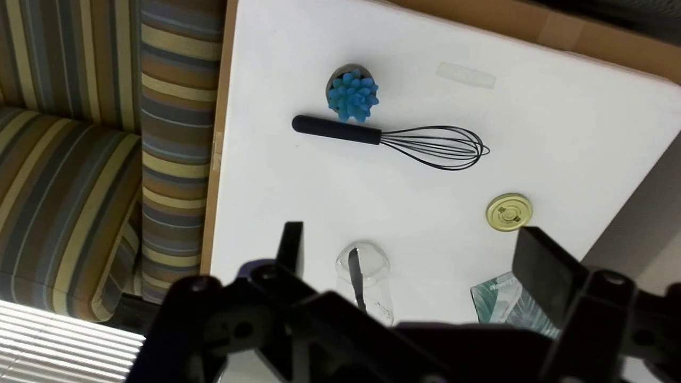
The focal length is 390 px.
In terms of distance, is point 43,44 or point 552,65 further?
point 43,44

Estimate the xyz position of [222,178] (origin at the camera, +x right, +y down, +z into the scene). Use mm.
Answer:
(-184, -22, 607)

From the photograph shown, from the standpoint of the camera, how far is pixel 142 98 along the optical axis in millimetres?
607

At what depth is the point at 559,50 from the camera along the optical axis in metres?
0.518

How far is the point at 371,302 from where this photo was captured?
0.521 meters

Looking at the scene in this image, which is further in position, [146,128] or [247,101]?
[146,128]

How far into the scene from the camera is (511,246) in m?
0.647

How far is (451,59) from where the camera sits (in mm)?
506

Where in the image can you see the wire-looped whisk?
(373, 134)

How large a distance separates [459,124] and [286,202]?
28.7 centimetres

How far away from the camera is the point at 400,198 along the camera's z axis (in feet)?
2.002

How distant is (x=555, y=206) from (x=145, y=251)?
734 millimetres

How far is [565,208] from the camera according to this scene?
607 millimetres

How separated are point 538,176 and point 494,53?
0.200 m

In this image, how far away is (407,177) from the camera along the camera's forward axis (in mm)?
593

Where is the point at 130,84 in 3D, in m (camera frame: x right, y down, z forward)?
(-0.415, -0.215, 0.773)

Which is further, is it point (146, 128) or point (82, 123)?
point (82, 123)

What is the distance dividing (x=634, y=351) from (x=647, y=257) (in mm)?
680
